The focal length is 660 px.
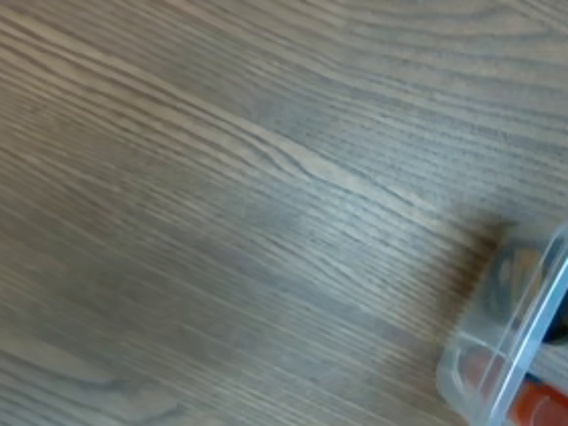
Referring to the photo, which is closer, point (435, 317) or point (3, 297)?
point (3, 297)

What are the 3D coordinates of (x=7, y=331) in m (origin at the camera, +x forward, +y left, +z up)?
(0.356, 0.154, -0.066)

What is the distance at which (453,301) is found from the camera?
0.383m

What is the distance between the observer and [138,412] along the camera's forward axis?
364 mm

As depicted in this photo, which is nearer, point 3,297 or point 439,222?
point 3,297

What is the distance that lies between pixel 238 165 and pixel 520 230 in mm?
167

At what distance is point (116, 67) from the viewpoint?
14.20 inches

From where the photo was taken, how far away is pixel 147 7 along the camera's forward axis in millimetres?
362

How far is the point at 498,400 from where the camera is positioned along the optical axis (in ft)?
0.967

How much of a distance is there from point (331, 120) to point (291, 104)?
2.5 cm

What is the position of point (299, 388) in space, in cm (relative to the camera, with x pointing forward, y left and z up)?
(37.4, -0.8, -10.0)

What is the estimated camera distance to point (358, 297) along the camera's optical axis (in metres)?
0.377

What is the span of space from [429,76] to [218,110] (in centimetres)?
12.1

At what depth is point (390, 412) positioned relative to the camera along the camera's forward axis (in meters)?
0.380

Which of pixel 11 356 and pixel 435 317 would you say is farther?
pixel 435 317

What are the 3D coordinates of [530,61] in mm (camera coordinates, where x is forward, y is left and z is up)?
(386, -140, 86)

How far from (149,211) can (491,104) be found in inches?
8.03

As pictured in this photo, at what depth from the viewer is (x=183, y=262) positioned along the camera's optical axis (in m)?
0.366

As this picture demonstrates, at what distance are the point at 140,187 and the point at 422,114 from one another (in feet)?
0.538

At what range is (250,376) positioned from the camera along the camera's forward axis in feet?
1.217

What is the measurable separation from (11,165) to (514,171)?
284mm
